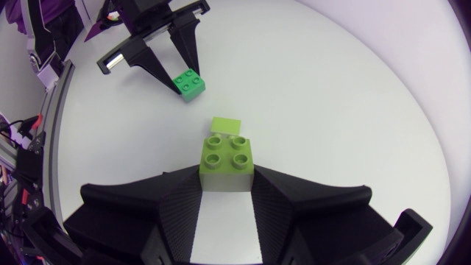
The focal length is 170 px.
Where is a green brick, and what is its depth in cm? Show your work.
Position in the image: (188, 82)
Edge pixels: (180, 91), (200, 77)
Size in pixels = √((200 − 180)² + (91 − 77)²) = 24 px
Real size ≈ 3.1 cm
Depth = focal length × real size ÷ size in pixels = 170 × 3.1 ÷ 24 = 22.0 cm
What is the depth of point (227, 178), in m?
0.10
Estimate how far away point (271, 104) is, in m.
0.23
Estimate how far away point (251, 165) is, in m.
0.10
